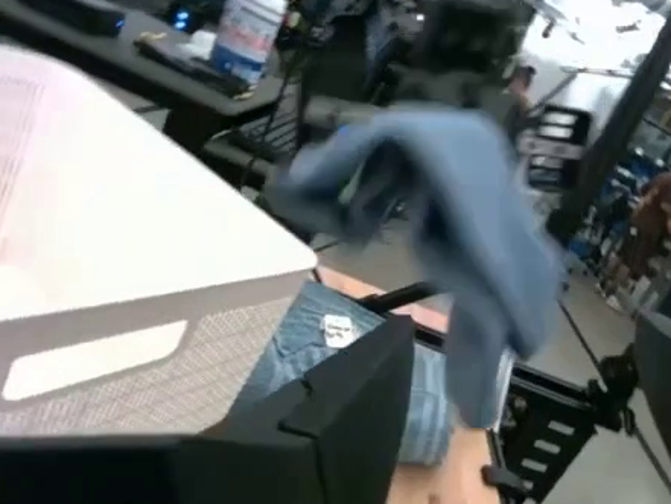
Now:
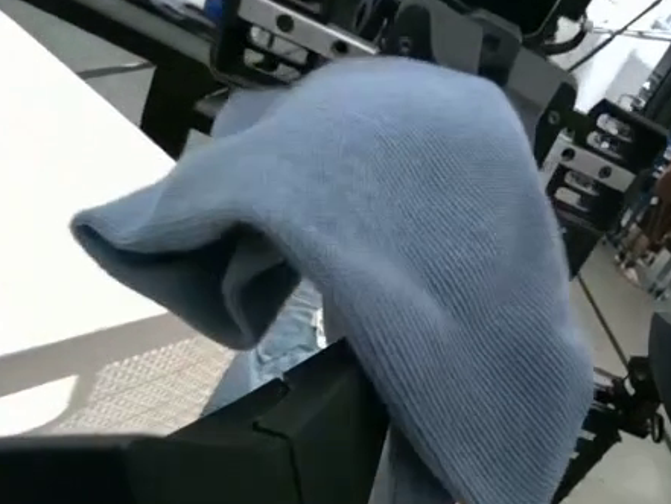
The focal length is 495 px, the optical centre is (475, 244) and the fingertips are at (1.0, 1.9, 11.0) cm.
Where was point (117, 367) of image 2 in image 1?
[209, 320]
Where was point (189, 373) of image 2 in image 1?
[248, 337]
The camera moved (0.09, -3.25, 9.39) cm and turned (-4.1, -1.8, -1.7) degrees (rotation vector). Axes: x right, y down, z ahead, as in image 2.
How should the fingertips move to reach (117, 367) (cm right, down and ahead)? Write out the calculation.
Match in image 1: (209, 320)
Lens distortion: small
Without the rotation = (209, 320) rotated by (4.1, 1.8, 1.7) degrees = (229, 276)
Disparity in x = 229 − 117 = 112 px
Pixels from centre = 229 − 475 = -246 px
Depth = (focal length × move right − pixels from centre × move ahead) ÷ disparity = (495 × 0.09 − (-246) × 9.39) ÷ 112 = (44.55 − (-2309.94)) ÷ 112 = 2354.49 ÷ 112 = 21.0 cm
Right of the camera ≈ -15.4 cm
Down from the camera ≈ 5.3 cm
Offset = (right, down, depth) − fingertips = (-15.4, 5.3, 21.0) − (1.0, 1.9, 11.0) = (-16.4, 3.4, 10.0) cm
Between the fingers? no
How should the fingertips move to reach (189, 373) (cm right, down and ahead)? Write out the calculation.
Match in image 1: (248, 337)
Lens distortion: small
Without the rotation = (248, 337) rotated by (4.1, 1.8, 1.7) degrees = (267, 293)
Disparity in y = 293 − 373 = -80 px
Pixels from centre = 293 − 244 = 49 px
Depth = (focal length × move down − pixels from centre × move ahead) ÷ disparity = (495 × (-3.25) − 49 × 9.39) ÷ (-80) = (-1608.75 − 460.11) ÷ (-80) = -2068.86 ÷ (-80) = 25.9 cm
Right of the camera = (x − centre x) × depth ÷ focal length = (189 − 475) × 25.9 ÷ 495 = -15.0 cm
Down from the camera = (y − centre y) × depth ÷ focal length = (373 − 244) × 25.9 ÷ 495 = 6.7 cm
Offset = (right, down, depth) − fingertips = (-15.0, 6.7, 25.9) − (1.0, 1.9, 11.0) = (-16.0, 4.8, 14.9) cm
Between the fingers? no
